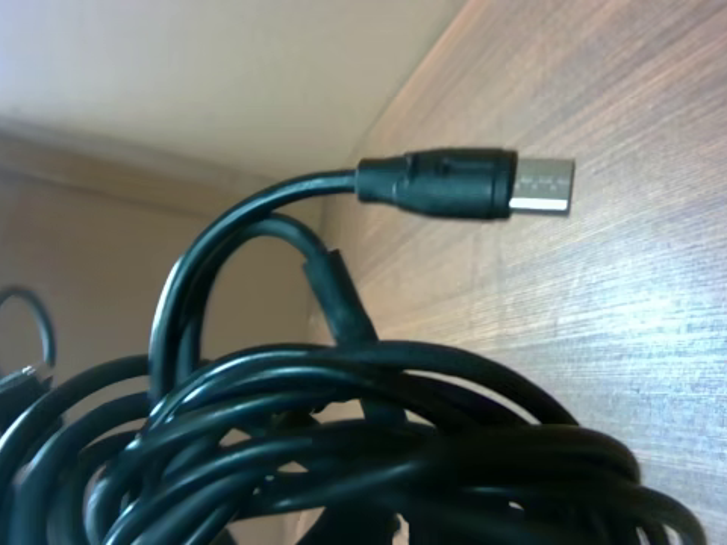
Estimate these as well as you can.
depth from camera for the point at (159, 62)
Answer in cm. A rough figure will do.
~72 cm
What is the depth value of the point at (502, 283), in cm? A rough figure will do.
~37 cm
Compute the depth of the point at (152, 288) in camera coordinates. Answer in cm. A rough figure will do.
~92 cm
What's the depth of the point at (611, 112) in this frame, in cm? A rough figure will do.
~29 cm
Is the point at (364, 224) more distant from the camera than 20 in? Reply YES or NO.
YES
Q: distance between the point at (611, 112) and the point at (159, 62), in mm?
~644 mm
